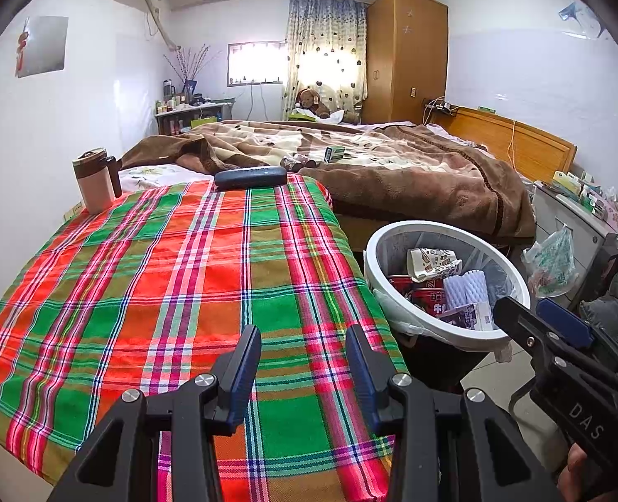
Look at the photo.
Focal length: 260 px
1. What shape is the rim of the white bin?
Round
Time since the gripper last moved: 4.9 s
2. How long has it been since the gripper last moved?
It has been 4.9 s since the gripper last moved.
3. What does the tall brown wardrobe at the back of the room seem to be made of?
Wood
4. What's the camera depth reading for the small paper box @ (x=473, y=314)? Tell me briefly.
237mm, roughly.
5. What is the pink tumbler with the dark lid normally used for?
It is normally used for holding and carrying drinks.
